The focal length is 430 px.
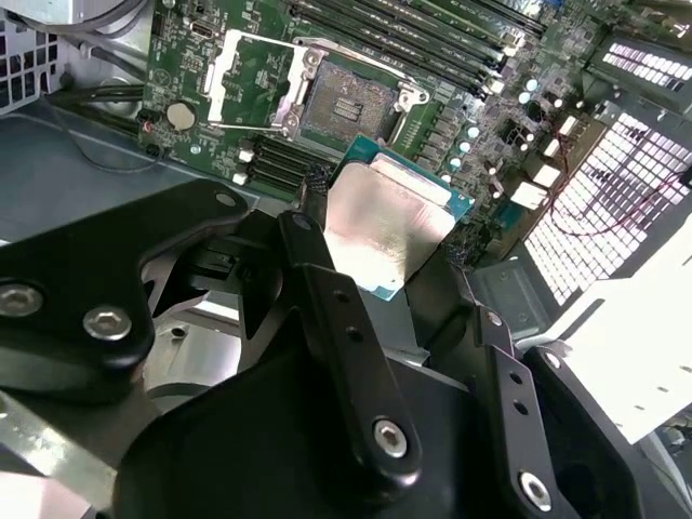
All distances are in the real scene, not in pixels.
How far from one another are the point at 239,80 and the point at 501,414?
29.3 cm

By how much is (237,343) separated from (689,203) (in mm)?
369

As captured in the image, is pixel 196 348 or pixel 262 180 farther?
pixel 196 348

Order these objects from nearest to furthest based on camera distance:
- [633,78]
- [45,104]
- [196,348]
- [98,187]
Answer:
[633,78], [98,187], [45,104], [196,348]

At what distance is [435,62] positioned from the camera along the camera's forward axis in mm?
293

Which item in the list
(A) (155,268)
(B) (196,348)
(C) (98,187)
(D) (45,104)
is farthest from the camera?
(B) (196,348)

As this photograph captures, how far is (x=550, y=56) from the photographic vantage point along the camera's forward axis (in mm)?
290

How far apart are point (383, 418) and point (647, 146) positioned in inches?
10.53

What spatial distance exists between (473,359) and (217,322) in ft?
0.549

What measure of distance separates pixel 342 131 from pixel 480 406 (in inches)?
10.57

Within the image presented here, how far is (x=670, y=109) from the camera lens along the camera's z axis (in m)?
0.217

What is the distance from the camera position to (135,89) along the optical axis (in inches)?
12.61

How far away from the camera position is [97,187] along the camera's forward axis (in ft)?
0.924

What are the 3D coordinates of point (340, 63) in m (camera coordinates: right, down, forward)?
(-0.003, -0.134, 0.294)

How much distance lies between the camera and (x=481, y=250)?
37.9cm

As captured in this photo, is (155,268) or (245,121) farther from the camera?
(245,121)

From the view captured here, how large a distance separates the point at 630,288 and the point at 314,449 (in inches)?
8.62

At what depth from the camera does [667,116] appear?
0.789 ft

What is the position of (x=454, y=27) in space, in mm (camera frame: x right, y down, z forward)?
(73, -152, 281)

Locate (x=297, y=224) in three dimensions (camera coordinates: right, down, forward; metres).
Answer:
(-0.012, -0.009, 0.111)

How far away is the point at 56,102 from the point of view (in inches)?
12.38

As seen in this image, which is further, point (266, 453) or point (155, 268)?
point (155, 268)

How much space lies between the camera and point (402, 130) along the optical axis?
322 millimetres
